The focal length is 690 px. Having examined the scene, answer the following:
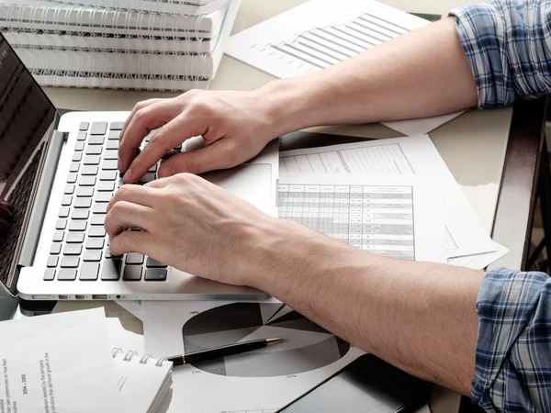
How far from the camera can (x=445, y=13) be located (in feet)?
4.15

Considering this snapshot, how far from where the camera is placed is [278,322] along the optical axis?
2.54ft

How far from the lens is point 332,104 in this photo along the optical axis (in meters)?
1.02

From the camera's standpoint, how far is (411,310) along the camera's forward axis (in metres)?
0.72

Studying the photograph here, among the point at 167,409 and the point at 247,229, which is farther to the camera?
the point at 247,229

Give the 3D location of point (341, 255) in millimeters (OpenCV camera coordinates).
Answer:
(74, 56, 779)

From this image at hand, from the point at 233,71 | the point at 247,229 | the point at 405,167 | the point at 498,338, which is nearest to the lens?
the point at 498,338

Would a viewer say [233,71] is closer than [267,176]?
No

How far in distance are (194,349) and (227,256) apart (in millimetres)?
114

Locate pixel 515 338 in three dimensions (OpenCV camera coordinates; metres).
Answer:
(0.23, 0.13, 0.66)

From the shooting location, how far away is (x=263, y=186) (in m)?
0.93

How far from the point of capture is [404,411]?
26.7 inches

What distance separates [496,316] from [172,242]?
36cm

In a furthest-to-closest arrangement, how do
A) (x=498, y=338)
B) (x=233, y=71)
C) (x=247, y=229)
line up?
(x=233, y=71), (x=247, y=229), (x=498, y=338)

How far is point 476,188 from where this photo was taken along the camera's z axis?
94 cm

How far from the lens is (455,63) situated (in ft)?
3.46

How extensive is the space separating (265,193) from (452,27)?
42 centimetres

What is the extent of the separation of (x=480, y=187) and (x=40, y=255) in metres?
0.58

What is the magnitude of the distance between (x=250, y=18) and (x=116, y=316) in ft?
2.22

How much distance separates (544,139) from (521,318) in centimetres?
49

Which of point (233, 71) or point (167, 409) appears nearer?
point (167, 409)

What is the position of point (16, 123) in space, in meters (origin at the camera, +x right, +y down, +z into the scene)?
(-0.33, -0.11, 0.88)

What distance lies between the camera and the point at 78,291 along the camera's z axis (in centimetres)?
79
